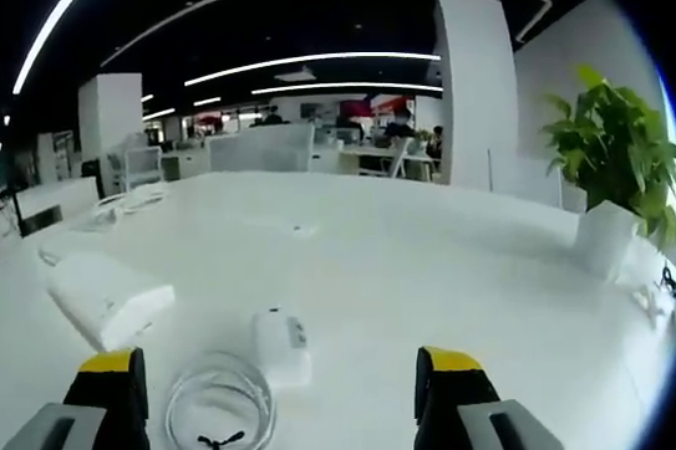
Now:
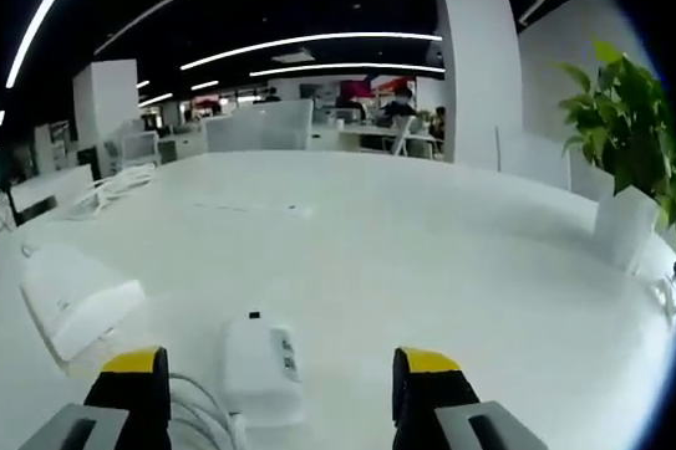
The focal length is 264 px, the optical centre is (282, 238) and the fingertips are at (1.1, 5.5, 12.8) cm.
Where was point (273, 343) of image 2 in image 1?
[289, 327]
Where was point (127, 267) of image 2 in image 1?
[155, 275]
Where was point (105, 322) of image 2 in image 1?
[143, 319]
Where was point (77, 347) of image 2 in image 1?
[118, 341]
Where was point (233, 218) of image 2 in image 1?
[248, 235]
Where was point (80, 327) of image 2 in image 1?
[123, 323]
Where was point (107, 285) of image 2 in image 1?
[141, 288]
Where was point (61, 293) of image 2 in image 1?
[101, 295]
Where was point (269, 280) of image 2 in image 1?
[282, 285]
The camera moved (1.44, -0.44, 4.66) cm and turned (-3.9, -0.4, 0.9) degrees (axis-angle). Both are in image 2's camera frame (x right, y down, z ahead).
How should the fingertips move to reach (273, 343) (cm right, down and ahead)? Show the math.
Match in image 1: (289, 327)
Lens distortion: small
Corrected for the turn = (289, 327) rotated by (3.9, 0.4, -0.9) degrees = (292, 307)
Shift in y = 307 - 343 = -36 px
Pixels from centre = 307 - 238 = 69 px
Depth = (focal length × move down - pixels from centre × move ahead) / shift = (264 × (-0.44) - 69 × 4.66) / (-36) = (-116.16 - 321.54) / (-36) = -437.7 / (-36) = 12.2 cm
Right of the camera ≈ -0.4 cm
Down from the camera ≈ 5.1 cm
From the fingertips = (right, down, depth) - fingertips = (-0.4, 5.1, 12.2) - (1.1, 5.5, 12.8) = (-1.5, -0.4, -0.6) cm
Is that point where the fingertips would close? yes
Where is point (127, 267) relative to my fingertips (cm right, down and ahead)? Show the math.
Match in image 1: (155, 275)
Lens distortion: too large to triangulate
Depth by eye ≈ 24.7 cm
Right of the camera ≈ -16.5 cm
Down from the camera ≈ 3.1 cm
From the fingertips = (right, down, depth) - fingertips = (-16.5, 3.1, 24.7) - (1.1, 5.5, 12.8) = (-17.6, -2.4, 11.9) cm
Is that point where the fingertips would close? no
